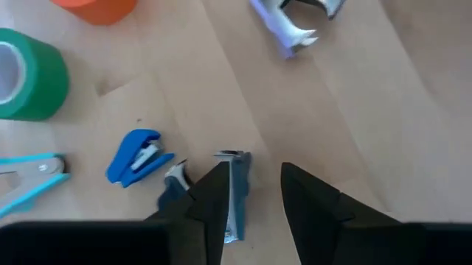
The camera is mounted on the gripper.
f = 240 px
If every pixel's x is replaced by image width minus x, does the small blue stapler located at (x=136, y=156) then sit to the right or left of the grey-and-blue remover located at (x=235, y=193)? Right.
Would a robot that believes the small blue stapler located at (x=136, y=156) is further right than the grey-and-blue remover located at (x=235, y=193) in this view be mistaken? Yes.
